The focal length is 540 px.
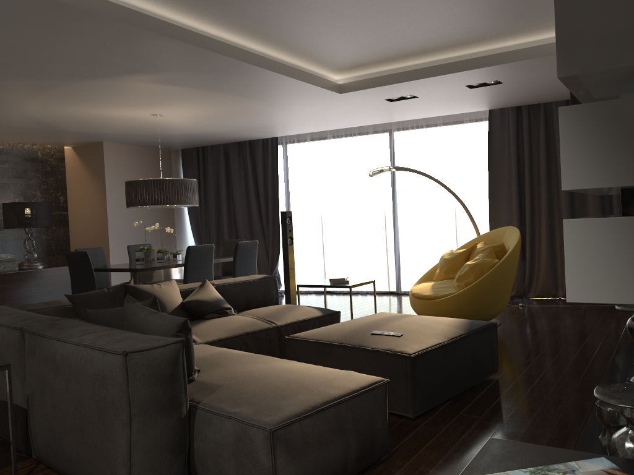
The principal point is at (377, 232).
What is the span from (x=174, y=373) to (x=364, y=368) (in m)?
1.25

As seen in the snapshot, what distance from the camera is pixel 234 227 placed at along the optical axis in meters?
9.21

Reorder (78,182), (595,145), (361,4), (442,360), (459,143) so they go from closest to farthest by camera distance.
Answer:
(595,145)
(442,360)
(361,4)
(459,143)
(78,182)

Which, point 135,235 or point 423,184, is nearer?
point 423,184

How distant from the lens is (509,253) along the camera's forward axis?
16.8 feet

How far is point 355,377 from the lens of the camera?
101 inches

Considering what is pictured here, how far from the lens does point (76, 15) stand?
3.39 meters

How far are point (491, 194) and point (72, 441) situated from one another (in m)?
5.84

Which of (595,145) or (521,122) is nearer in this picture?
(595,145)

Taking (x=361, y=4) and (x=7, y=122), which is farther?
(x=7, y=122)

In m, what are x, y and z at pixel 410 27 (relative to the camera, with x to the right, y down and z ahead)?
(0.27, -1.66, 4.43)

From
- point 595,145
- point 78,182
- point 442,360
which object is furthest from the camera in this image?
point 78,182

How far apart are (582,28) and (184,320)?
7.08 feet

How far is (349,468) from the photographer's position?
7.60ft

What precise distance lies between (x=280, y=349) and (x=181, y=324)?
1.64 metres

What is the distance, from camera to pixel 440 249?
26.1ft

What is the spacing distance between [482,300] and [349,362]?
6.91ft

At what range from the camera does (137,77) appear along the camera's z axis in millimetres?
4827

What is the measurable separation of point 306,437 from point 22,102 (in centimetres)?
520

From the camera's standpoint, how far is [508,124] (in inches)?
281

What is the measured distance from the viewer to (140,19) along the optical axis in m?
3.66

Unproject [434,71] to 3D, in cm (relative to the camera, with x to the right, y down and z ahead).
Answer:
(56, -156, 529)

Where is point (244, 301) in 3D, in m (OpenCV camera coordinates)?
(-1.16, 0.61, 4.75)
